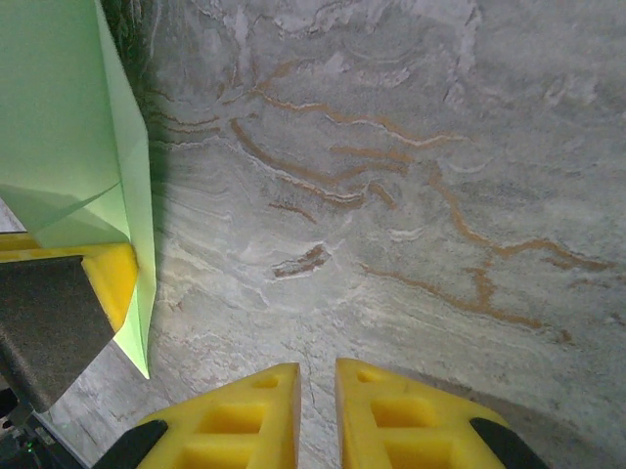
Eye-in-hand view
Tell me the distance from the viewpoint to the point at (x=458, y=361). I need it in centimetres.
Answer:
9.0 centimetres
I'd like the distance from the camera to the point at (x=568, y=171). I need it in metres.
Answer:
0.069 metres
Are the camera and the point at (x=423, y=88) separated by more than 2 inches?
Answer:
Yes
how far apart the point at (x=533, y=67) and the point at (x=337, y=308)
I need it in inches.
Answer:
2.9 inches
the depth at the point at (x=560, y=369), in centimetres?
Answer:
7.7 centimetres
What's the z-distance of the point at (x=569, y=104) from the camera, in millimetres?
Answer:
67 millimetres
